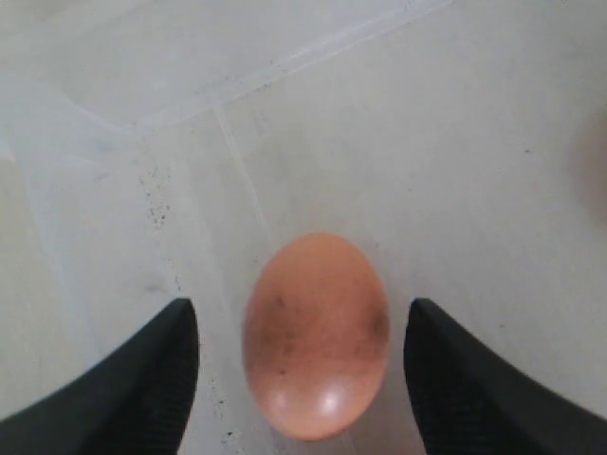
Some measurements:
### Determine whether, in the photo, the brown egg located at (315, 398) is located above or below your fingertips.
Below

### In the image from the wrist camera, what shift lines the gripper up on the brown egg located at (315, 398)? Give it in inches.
Right 0.1 inches, then down 0.5 inches

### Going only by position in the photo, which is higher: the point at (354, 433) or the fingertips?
The fingertips

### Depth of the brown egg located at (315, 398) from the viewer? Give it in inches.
~4.5 inches

